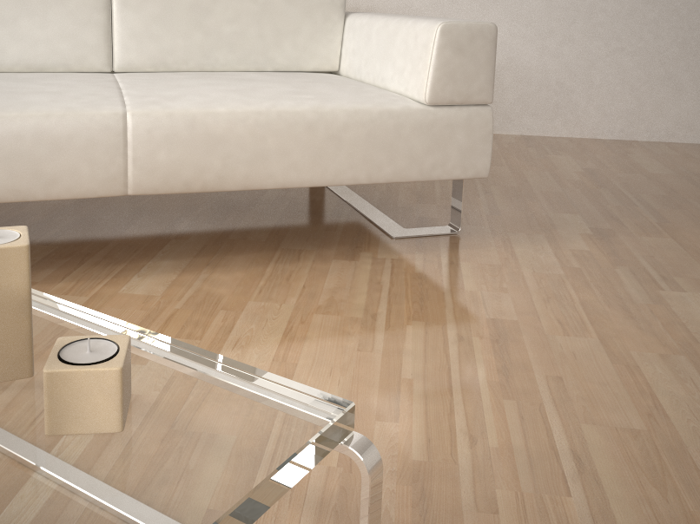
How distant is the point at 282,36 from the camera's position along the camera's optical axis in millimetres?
2219

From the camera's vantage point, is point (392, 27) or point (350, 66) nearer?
point (392, 27)

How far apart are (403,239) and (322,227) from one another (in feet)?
0.75

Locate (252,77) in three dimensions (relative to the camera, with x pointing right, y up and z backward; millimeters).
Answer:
(-266, 499, -2022)

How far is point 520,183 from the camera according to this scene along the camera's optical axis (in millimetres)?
2681

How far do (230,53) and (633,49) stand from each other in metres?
2.11

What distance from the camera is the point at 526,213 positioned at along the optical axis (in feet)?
7.60

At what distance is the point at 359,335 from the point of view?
148 cm

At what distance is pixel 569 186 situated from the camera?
8.76ft

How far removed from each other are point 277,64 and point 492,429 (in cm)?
139

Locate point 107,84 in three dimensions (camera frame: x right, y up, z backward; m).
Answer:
(-0.59, 0.43, -1.79)

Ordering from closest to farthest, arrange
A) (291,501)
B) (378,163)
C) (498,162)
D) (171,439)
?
(171,439) → (291,501) → (378,163) → (498,162)

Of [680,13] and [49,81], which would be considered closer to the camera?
[49,81]

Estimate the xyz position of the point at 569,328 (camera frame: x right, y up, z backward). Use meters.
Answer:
(0.43, -0.12, -1.56)

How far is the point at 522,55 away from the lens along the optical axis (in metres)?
3.48

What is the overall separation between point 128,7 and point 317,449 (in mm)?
1720

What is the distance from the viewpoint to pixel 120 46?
6.79 ft

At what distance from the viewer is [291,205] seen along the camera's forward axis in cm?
230

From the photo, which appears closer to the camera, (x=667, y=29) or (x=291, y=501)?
(x=291, y=501)

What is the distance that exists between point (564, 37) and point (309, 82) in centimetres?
193

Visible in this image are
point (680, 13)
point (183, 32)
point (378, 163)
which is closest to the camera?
point (378, 163)

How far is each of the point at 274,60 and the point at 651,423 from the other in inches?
57.6

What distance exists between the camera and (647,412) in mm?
1275
